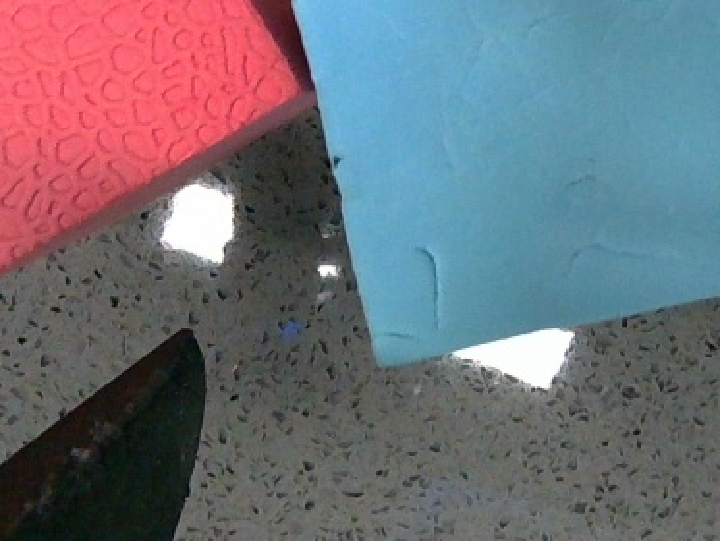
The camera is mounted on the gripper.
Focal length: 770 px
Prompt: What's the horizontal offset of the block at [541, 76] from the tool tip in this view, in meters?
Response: 0.002 to the right

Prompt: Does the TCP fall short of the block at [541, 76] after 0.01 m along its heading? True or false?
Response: True.

